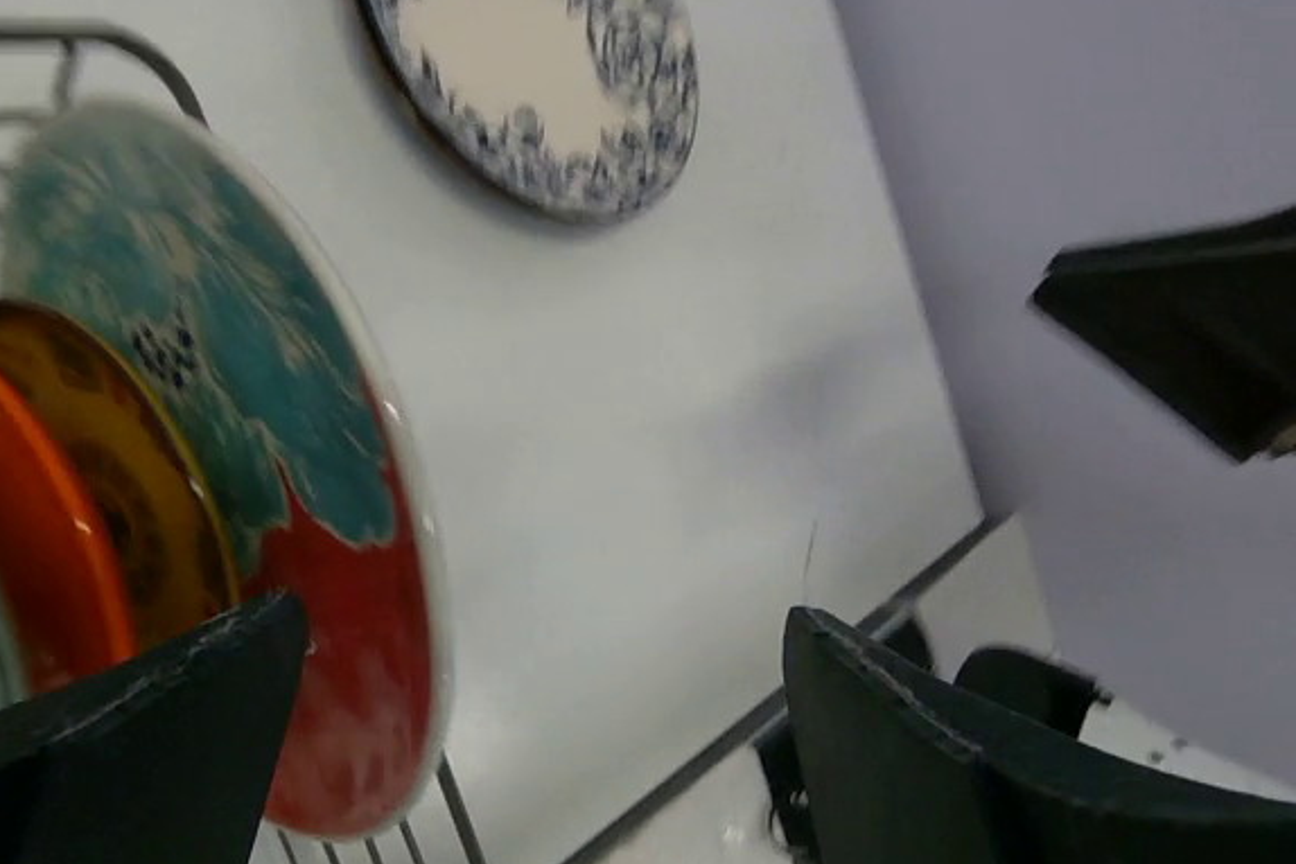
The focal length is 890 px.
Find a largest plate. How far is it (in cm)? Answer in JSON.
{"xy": [138, 231], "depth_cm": 24.1}
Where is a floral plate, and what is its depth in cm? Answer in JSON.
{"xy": [556, 77], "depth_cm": 47.4}
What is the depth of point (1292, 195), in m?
0.56
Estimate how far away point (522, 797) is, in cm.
44.2
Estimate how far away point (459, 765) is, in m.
0.42
